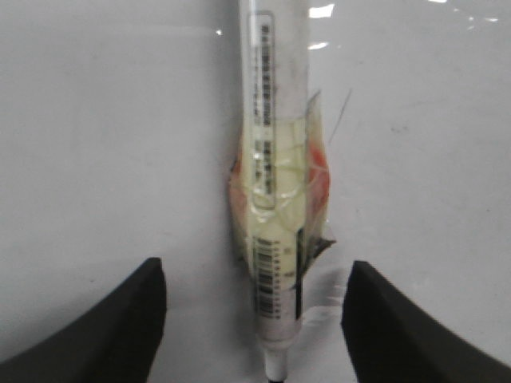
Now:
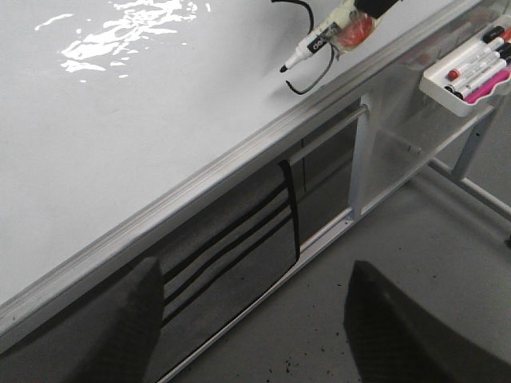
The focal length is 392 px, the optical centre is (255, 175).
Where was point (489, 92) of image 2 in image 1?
out of view
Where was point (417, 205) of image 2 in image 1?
out of view
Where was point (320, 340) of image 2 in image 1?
out of view
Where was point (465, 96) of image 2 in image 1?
out of view
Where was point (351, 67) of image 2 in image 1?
out of view
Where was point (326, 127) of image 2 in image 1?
out of view
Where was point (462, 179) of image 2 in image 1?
out of view
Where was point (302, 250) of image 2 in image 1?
out of view
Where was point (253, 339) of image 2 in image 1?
out of view
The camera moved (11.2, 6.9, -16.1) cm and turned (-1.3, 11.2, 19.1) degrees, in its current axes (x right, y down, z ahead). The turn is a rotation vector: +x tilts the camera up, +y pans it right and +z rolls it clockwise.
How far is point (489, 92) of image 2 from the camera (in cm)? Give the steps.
Same point in image 1: out of view, so can't triangulate
Depth by eye ≈ 55.2 cm
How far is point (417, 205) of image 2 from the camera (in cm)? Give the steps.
Same point in image 1: out of view, so can't triangulate
Depth by eye ≈ 122.0 cm
